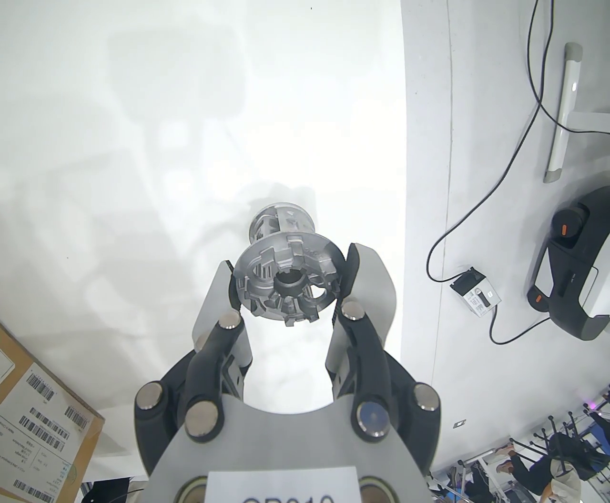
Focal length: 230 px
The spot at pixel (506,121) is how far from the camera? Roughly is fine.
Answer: 711 mm.
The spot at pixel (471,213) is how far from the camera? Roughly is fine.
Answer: 852 mm.
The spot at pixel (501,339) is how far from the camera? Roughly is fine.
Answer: 1190 mm.
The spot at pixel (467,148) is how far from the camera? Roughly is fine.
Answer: 741 mm.
